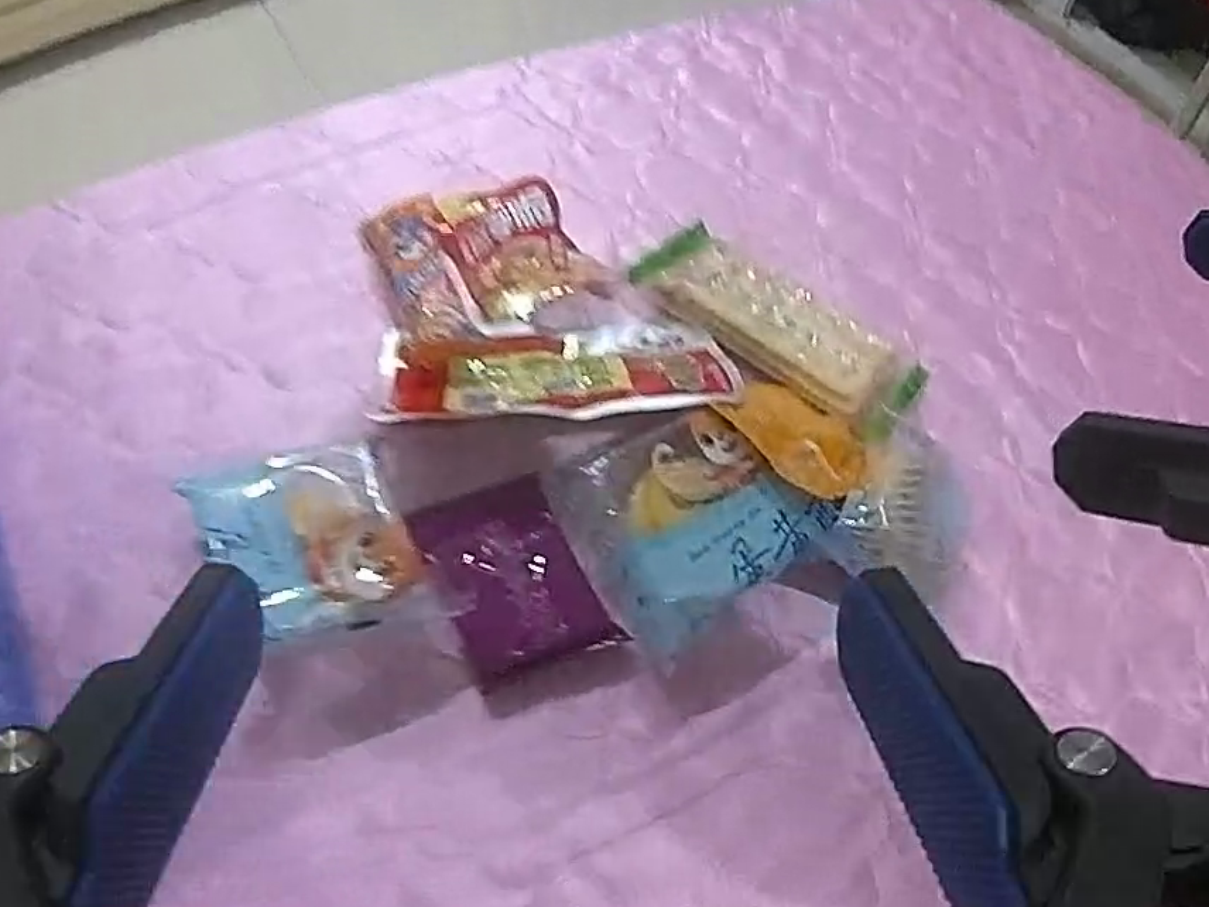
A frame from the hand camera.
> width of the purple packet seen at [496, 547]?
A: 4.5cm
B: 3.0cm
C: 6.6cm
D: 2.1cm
A
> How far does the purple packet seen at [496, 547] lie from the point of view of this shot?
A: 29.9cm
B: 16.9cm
A
